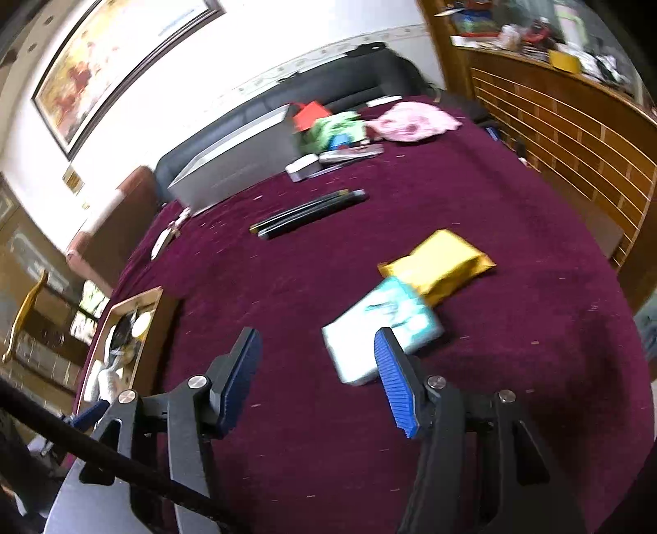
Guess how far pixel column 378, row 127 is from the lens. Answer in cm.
35.0

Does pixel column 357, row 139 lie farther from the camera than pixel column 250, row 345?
yes

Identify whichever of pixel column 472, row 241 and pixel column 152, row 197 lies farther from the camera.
pixel column 152, row 197

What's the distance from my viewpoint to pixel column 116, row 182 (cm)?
153.9

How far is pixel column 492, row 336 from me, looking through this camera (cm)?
14.7

